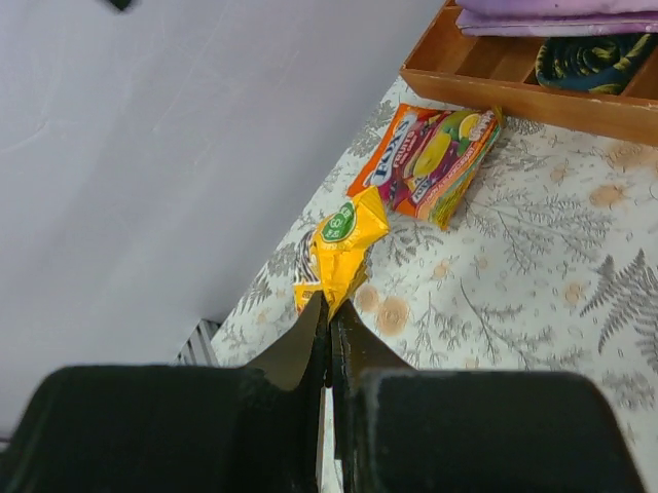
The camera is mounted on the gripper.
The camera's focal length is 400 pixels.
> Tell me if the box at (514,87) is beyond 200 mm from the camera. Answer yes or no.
Yes.
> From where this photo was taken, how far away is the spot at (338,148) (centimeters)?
61.7
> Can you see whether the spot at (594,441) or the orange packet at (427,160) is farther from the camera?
orange packet at (427,160)
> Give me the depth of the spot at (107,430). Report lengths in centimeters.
3.1
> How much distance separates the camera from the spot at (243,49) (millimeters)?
496
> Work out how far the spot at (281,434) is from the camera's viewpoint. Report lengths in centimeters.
4.5
